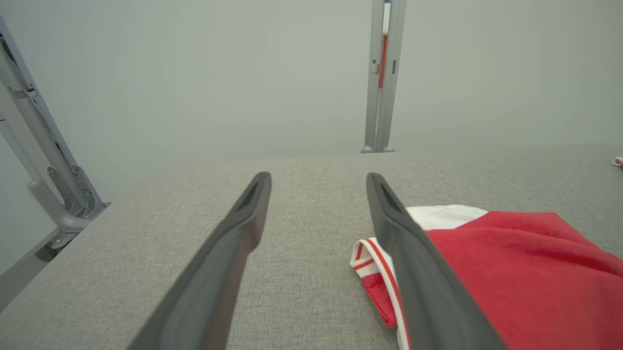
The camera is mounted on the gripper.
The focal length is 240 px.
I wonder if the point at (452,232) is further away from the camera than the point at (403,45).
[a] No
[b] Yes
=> [a]
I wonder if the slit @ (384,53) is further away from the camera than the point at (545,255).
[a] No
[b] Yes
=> [b]
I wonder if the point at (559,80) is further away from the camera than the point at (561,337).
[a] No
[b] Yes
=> [b]
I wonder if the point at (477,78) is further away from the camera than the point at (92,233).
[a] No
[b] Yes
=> [b]
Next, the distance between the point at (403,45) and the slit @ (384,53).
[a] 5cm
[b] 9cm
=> [a]
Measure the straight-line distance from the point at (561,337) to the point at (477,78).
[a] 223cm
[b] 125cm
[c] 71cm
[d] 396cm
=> [c]
